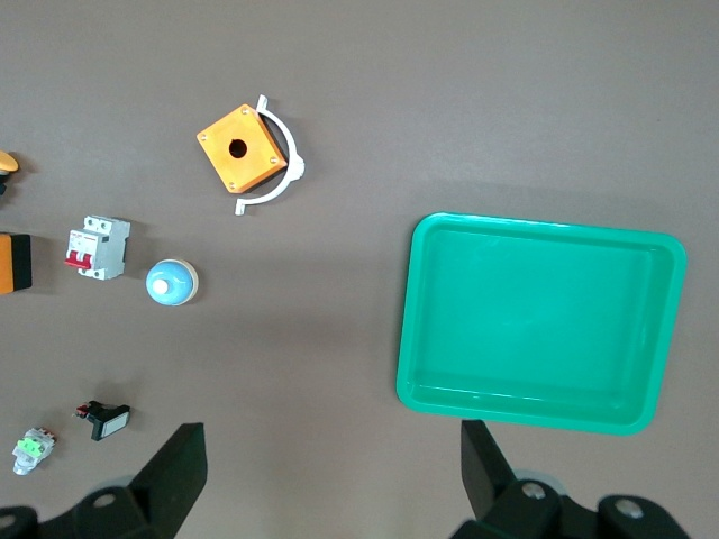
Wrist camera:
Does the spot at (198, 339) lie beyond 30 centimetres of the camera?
yes
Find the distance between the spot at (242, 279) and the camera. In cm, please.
59.1 centimetres
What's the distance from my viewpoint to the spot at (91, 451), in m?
0.652 metres
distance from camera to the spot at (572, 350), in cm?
57.1 centimetres
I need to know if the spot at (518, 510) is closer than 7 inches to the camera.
yes
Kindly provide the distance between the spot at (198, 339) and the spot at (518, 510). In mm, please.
580 millimetres
